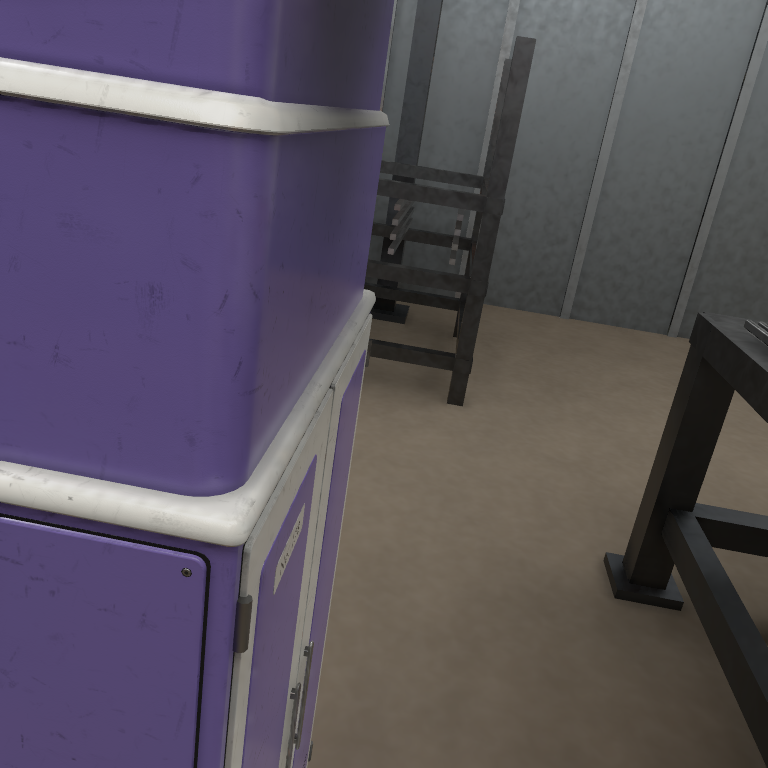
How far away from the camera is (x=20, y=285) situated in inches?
12.78

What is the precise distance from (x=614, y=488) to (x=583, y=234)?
2.486 metres

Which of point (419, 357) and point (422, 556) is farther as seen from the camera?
point (419, 357)

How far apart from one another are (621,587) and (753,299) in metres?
3.412

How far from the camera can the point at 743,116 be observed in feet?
14.028

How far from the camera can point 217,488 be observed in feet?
1.169

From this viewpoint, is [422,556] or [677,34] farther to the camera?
[677,34]

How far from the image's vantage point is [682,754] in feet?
4.864

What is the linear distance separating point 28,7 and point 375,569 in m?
1.756

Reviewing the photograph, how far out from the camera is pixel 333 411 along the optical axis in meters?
0.597

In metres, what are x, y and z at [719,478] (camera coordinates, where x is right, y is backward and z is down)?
(1.304, -2.784, 0.367)

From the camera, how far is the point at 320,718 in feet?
4.707

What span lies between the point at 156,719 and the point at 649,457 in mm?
2759

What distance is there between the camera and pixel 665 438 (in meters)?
1.895

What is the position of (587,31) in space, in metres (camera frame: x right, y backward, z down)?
(1.206, -4.244, -2.088)

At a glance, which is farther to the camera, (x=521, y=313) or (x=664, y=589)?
(x=521, y=313)

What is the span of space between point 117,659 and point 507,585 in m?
1.682

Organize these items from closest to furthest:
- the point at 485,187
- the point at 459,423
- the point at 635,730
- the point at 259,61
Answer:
the point at 259,61, the point at 635,730, the point at 459,423, the point at 485,187

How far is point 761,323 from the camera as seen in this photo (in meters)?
1.630

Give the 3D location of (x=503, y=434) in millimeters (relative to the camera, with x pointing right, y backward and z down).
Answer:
(480, -2878, 203)

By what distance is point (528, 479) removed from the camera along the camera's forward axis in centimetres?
254.1

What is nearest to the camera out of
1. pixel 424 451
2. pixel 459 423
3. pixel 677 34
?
pixel 424 451

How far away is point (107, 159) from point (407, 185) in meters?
2.606
